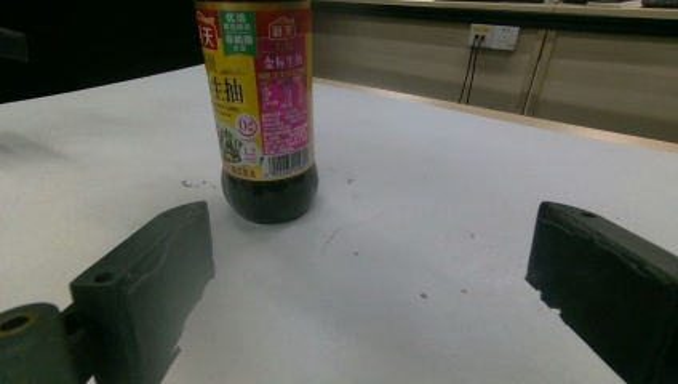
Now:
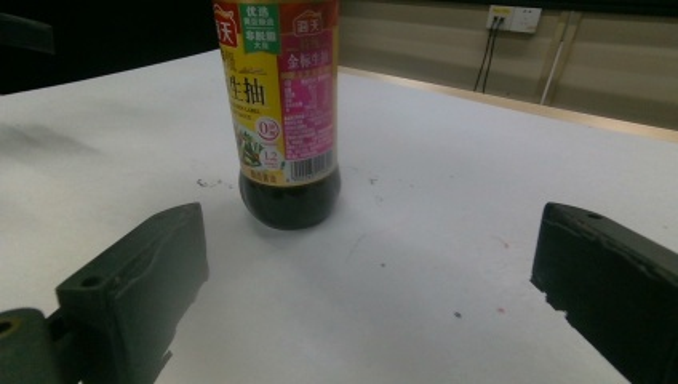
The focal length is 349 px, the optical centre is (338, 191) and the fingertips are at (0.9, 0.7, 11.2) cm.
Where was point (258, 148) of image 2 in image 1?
[238, 144]
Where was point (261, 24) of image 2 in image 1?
[239, 29]
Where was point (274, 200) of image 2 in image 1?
[254, 196]
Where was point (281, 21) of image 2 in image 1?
[257, 26]
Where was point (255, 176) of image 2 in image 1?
[235, 172]
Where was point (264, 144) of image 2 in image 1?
[244, 141]
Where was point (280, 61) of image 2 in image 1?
[257, 62]
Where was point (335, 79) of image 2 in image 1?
[309, 80]
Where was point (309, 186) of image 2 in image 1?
[287, 182]
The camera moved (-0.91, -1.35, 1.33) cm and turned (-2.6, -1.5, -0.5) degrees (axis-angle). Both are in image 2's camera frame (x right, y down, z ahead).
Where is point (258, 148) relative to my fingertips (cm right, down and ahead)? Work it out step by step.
Same point in image 1: (238, 144)
Lens distortion: small
Without the rotation = (238, 144) rotated by (2.6, 1.5, 0.5) degrees = (248, 127)
Shift in y = 127 − 148 = -21 px
Pixels from centre = 127 − 191 = -64 px
Depth = (focal length × move down − pixels from centre × move ahead) ÷ shift = (349 × (-1.35) − (-64) × 1.33) ÷ (-21) = (-471.15 − (-85.12)) ÷ (-21) = -386.03 ÷ (-21) = 18.4 cm
Right of the camera = (x − centre x) × depth ÷ focal length = (258 − 338) × 18.4 ÷ 349 = -4.2 cm
Down from the camera = (y − centre y) × depth ÷ focal length = (148 − 191) × 18.4 ÷ 349 = -2.3 cm
Offset = (right, down, depth) − fingertips = (-4.2, -2.3, 18.4) − (0.9, 0.7, 11.2) = (-5.1, -3.0, 7.2) cm
Would closing now pinch that exact spot? no
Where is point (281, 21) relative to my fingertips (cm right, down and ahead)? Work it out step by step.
Same point in image 1: (257, 26)
Lens distortion: small
Without the rotation = (257, 26) rotated by (2.6, 1.5, 0.5) degrees = (266, 7)
Shift in x = 266 − 281 = -15 px
Pixels from centre = 266 − 338 = -72 px
Depth = (focal length × move right − pixels from centre × move ahead) ÷ shift = (349 × (-0.91) − (-72) × 1.33) ÷ (-15) = (-317.59 − (-95.76)) ÷ (-15) = -221.83 ÷ (-15) = 14.8 cm
Right of the camera = (x − centre x) × depth ÷ focal length = (281 − 338) × 14.8 ÷ 349 = -2.4 cm
Down from the camera = (y − centre y) × depth ÷ focal length = (21 − 191) × 14.8 ÷ 349 = -7.2 cm
Offset = (right, down, depth) − fingertips = (-2.4, -7.2, 14.8) − (0.9, 0.7, 11.2) = (-3.3, -7.9, 3.6) cm
Would closing now pinch that exact spot? no
